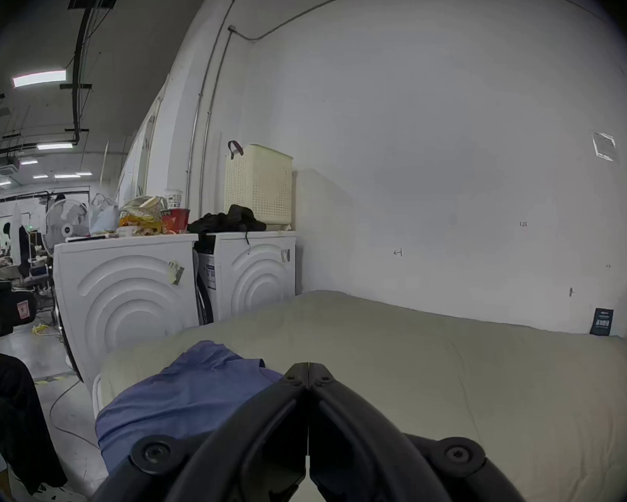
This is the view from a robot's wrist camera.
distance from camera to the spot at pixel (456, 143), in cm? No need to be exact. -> 86 cm from the camera.
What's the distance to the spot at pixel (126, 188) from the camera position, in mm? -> 2224 mm from the camera.
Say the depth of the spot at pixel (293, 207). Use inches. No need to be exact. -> Maybe 59 in.
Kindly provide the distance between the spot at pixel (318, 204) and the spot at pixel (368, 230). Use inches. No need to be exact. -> About 15 in apart.
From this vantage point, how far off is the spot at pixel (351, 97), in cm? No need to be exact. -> I'd say 118 cm.
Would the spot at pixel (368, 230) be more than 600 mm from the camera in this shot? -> yes
